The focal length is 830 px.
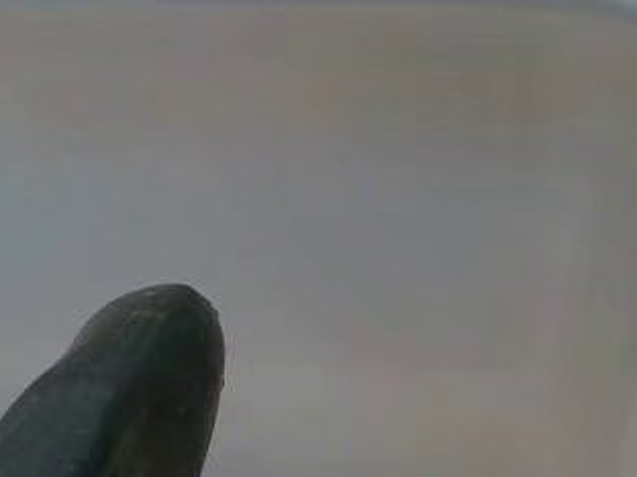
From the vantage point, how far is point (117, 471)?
0.068 meters

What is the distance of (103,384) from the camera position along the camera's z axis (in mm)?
75

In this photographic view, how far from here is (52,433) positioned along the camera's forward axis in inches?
2.70

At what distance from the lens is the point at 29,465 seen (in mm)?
65

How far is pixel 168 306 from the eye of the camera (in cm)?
9.4
